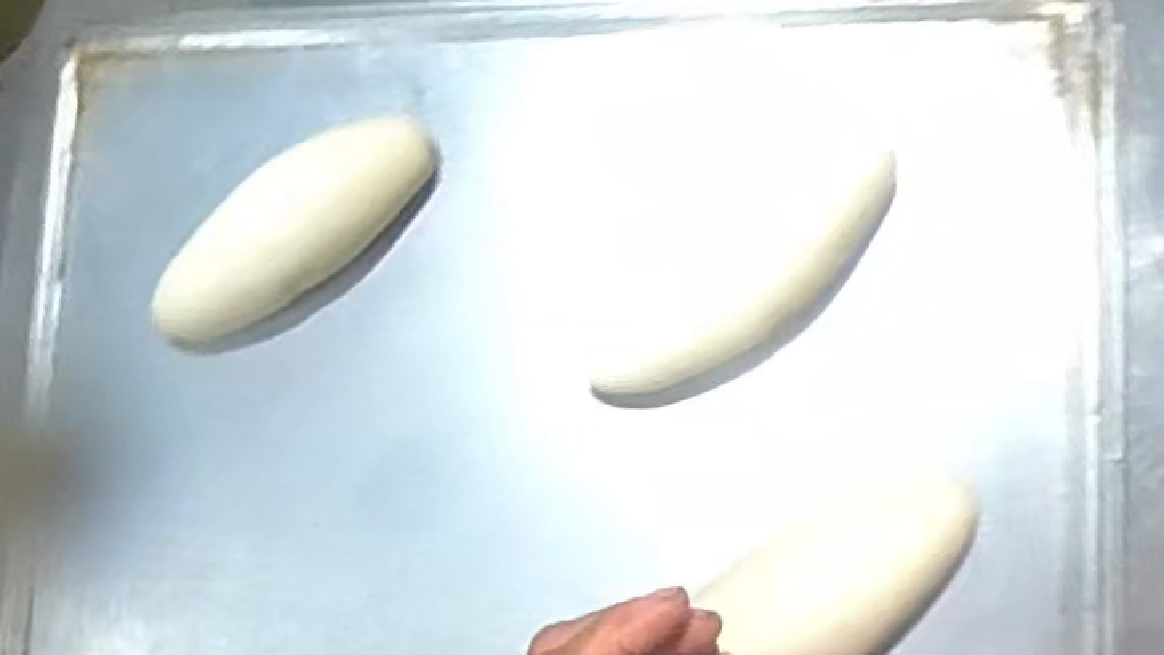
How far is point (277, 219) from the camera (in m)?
0.421
